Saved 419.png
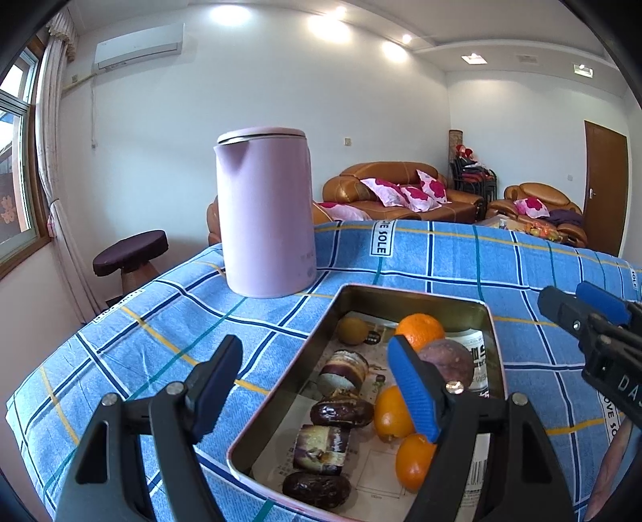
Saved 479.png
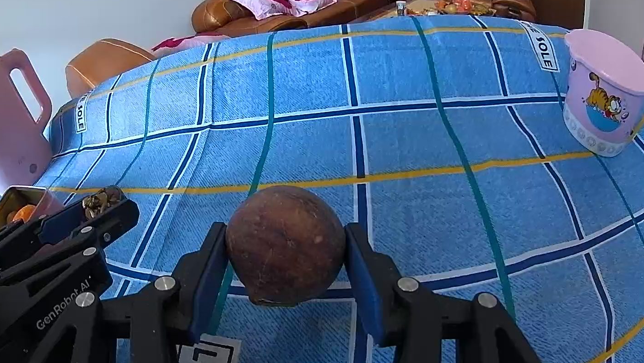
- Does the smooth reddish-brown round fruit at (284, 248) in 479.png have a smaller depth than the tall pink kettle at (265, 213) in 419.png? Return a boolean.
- True
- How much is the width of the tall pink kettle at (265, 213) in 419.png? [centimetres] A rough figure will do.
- About 12cm.
